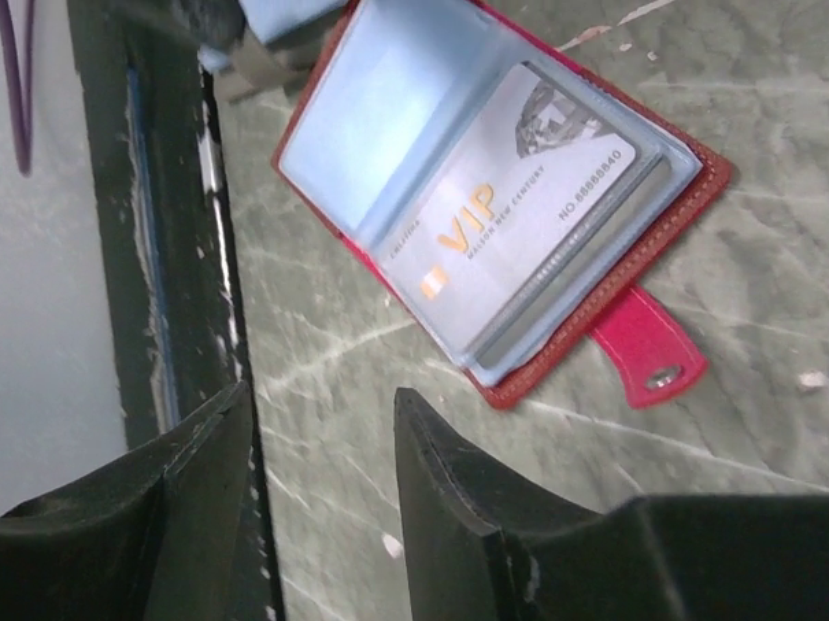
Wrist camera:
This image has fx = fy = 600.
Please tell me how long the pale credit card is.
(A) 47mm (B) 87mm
B
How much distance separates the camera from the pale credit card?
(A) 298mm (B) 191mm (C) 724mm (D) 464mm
B
